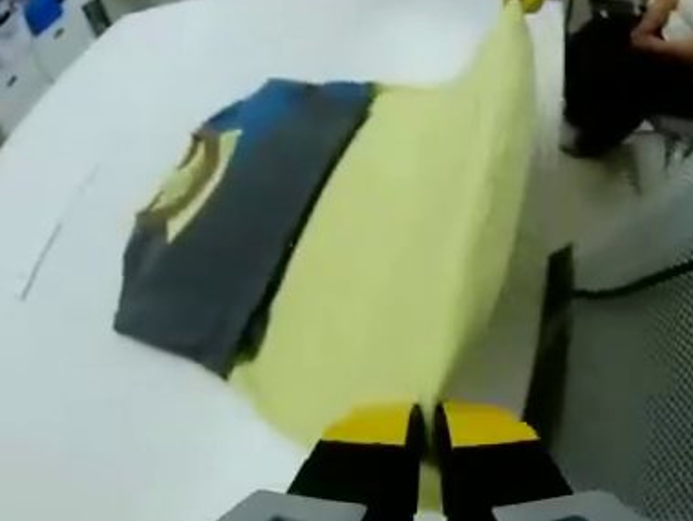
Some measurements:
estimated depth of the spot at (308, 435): 244 mm
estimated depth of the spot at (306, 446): 242 mm
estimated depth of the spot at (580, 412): 190 mm
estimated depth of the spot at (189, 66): 542 mm
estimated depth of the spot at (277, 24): 551 mm
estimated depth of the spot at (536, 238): 280 mm
